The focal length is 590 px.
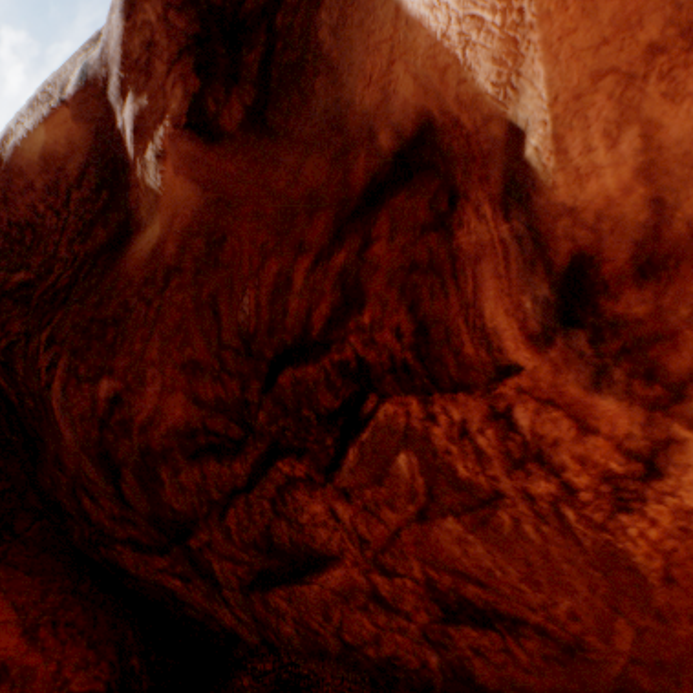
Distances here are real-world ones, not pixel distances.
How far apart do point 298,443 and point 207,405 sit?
5.29ft

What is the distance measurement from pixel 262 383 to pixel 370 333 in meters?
1.46

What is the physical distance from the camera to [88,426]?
29.3 feet

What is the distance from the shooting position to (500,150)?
522cm

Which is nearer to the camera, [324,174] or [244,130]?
[324,174]

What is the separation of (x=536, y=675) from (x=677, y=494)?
3.10 metres

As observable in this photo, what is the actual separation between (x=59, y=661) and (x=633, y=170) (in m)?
9.95

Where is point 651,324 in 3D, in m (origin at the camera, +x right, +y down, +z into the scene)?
(2.22, -0.12, 4.46)

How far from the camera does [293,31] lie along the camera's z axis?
7.23 m

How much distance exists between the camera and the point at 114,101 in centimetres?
894

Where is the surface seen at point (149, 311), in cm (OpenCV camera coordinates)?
(-273, -43, 805)

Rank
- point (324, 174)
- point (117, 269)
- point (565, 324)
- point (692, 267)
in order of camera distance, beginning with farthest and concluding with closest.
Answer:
point (117, 269)
point (324, 174)
point (565, 324)
point (692, 267)

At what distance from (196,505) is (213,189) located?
13.5 ft

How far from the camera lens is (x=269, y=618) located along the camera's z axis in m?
7.87

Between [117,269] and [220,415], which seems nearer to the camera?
[220,415]

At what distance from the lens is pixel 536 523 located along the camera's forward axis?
17.3 feet

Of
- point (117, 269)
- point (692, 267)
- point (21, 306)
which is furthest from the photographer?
point (21, 306)

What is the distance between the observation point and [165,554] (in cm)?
892

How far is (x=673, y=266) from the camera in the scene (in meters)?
4.33

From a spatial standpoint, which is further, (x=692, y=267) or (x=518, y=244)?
(x=518, y=244)

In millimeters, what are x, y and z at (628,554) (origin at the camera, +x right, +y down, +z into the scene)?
(2456, 1846, 5033)

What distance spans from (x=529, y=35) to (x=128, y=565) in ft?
31.6

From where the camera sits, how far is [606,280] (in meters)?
4.59
